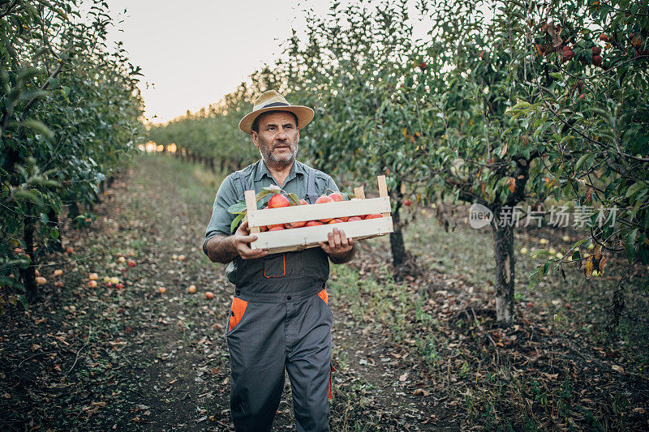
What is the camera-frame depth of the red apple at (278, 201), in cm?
243.4
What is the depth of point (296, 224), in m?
2.37
